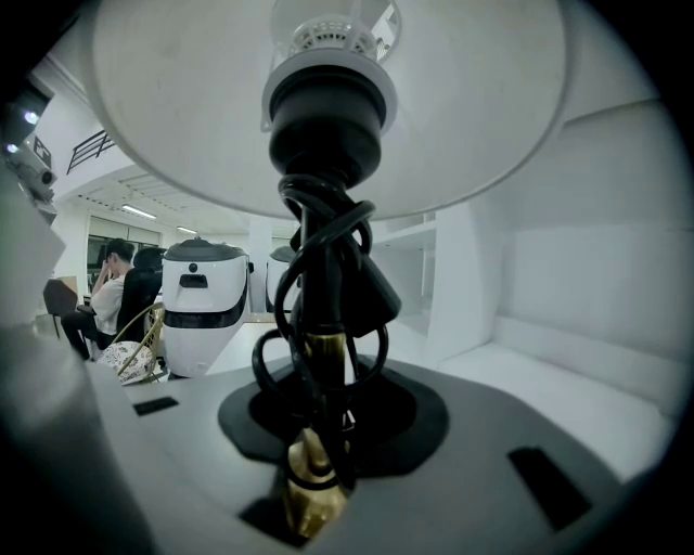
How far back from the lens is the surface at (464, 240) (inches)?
~10.6 inches
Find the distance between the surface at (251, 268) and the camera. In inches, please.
~52.6 inches
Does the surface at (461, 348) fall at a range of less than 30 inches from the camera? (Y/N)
Y
